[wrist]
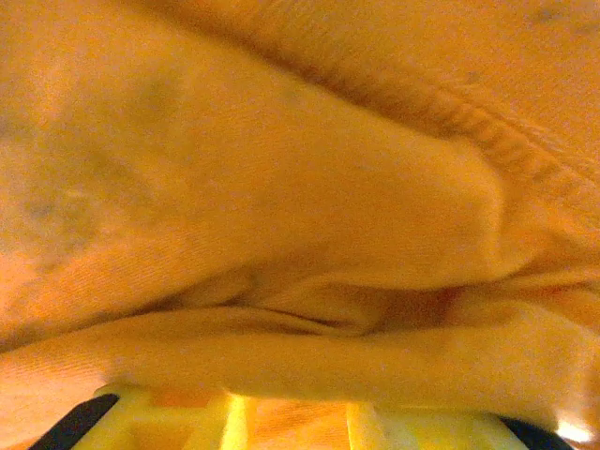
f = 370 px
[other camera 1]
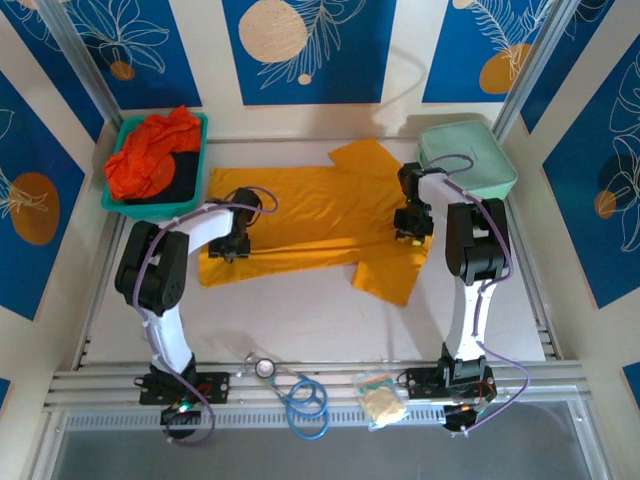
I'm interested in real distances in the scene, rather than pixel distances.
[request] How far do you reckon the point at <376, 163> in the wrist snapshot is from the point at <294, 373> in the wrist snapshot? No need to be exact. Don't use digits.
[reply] Two inches
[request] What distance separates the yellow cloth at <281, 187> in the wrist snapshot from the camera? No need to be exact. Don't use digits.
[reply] Three inches
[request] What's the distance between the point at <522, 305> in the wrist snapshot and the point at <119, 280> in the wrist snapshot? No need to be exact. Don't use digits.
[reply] Four inches
